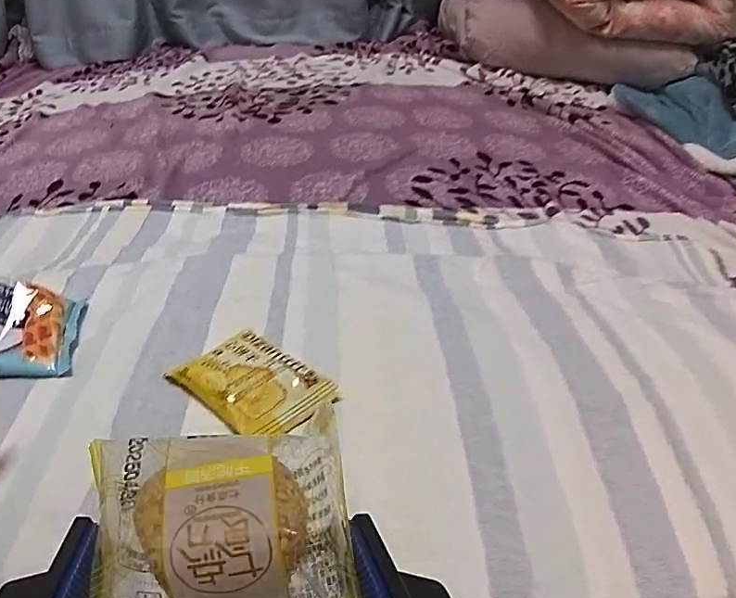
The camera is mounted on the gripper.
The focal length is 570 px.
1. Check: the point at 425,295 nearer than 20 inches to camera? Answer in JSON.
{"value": true}
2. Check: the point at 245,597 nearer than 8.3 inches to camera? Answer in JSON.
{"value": true}
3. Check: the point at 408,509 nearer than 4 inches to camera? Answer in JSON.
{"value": false}
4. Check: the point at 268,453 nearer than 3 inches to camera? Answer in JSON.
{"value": false}
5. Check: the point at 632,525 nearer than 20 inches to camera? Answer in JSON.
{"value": true}
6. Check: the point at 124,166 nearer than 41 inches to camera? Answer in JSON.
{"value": true}
